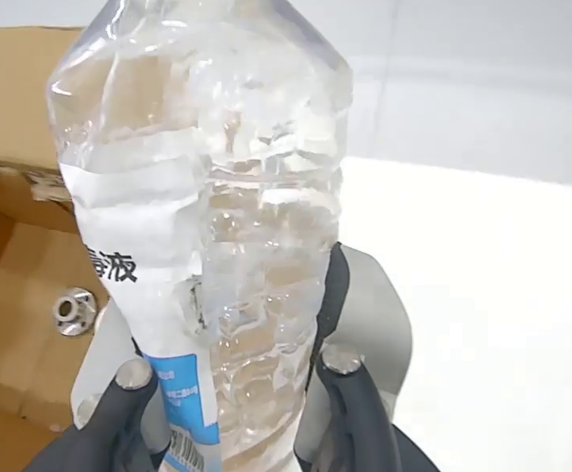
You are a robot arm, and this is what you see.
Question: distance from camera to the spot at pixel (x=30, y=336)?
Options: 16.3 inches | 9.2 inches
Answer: 16.3 inches

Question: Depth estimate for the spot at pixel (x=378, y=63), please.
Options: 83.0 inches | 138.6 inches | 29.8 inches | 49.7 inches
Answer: 49.7 inches

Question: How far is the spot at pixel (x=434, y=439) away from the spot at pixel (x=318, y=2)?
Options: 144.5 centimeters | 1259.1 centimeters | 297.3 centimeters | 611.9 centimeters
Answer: 144.5 centimeters

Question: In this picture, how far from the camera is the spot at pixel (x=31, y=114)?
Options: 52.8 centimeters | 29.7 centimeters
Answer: 29.7 centimeters

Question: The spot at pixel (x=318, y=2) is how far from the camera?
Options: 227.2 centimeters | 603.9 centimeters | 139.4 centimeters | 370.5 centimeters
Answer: 139.4 centimeters

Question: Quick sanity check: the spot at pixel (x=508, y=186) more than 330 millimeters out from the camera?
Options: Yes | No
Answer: Yes

